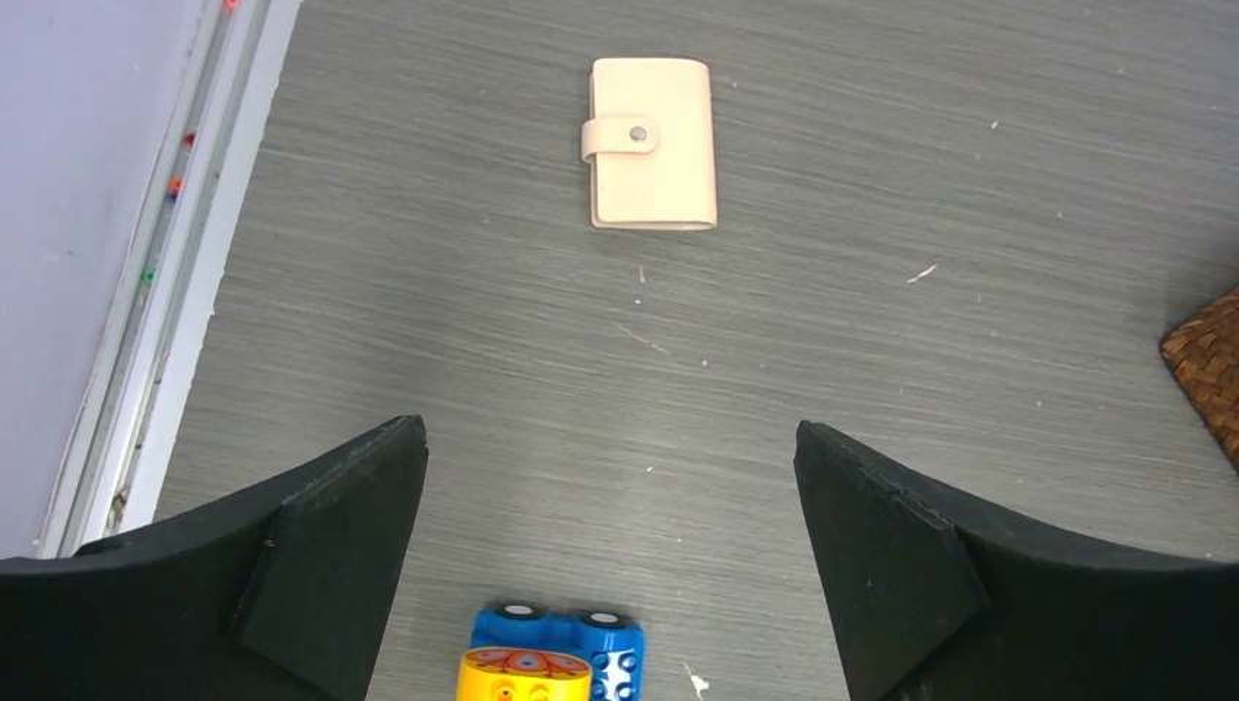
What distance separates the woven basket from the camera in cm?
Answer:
approximately 40.1 centimetres
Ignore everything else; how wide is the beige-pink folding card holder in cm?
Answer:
approximately 7.9 centimetres
